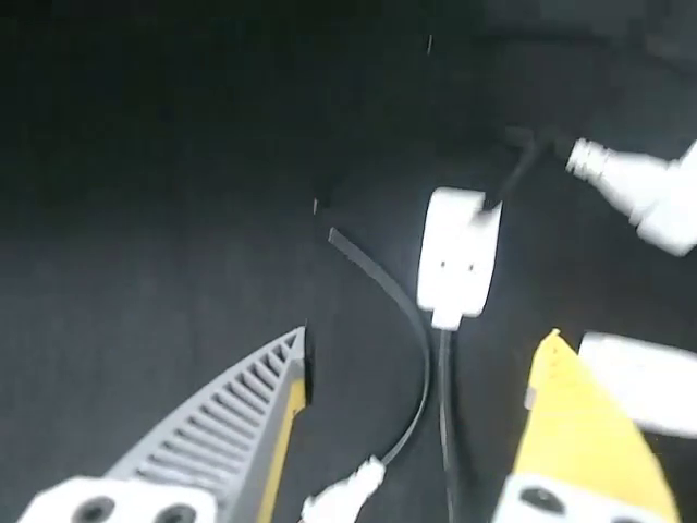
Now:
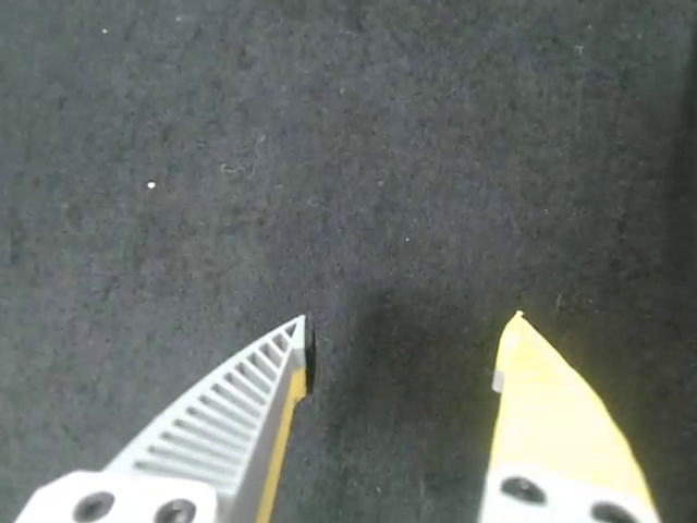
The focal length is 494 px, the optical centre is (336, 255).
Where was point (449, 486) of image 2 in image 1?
out of view
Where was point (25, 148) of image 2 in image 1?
out of view
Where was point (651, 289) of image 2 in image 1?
out of view
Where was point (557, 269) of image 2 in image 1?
out of view
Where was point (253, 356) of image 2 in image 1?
on the gripper
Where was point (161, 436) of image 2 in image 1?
on the gripper
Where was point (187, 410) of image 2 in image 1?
on the gripper
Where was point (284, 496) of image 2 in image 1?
out of view
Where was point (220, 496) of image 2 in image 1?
on the gripper
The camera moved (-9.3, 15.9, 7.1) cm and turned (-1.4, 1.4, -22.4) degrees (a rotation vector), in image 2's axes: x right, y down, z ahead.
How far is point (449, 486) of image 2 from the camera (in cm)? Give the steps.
In image 1: out of view, so can't triangulate
Estimated depth ≈ 14.2 cm
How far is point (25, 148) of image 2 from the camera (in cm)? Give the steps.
In image 1: out of view, so can't triangulate
Estimated depth ≈ 15.5 cm
